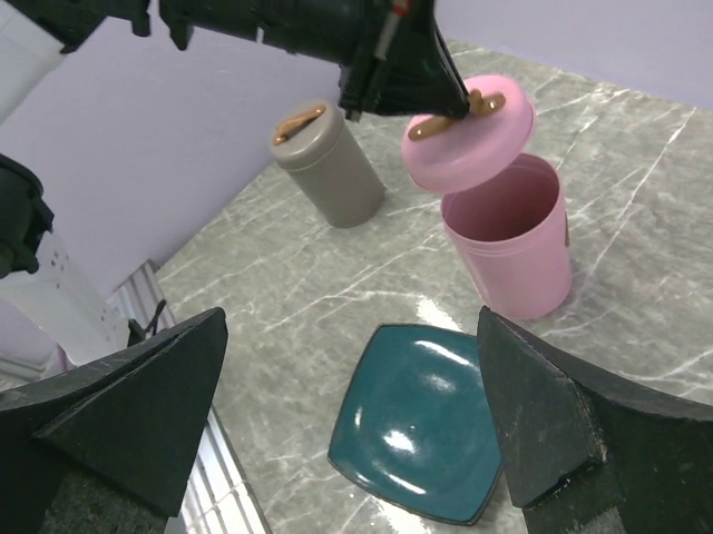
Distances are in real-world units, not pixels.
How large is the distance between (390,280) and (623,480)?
1.714ft

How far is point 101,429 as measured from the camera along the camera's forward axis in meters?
0.08

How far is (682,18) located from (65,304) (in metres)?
0.72

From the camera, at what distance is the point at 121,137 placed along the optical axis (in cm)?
71.3

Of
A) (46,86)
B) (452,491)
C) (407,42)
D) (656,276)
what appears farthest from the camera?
(46,86)

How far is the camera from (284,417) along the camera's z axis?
0.55m

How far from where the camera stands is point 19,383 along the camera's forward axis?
79.7cm

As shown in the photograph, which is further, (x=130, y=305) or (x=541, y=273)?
(x=130, y=305)

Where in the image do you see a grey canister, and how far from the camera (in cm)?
[332,169], 57.9 cm

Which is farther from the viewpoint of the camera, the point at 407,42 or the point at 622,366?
the point at 622,366

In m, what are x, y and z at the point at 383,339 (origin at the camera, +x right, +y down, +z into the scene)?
(0.023, 0.089, 0.520)

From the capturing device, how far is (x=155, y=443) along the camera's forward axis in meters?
0.10

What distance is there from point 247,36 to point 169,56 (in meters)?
0.53

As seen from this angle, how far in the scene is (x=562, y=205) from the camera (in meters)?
0.37

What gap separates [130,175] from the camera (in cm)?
75.3

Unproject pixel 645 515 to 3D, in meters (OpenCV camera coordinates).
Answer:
(0.040, 0.036, 0.062)

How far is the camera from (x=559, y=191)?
36.3 centimetres

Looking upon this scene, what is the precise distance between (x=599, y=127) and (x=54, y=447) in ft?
2.12
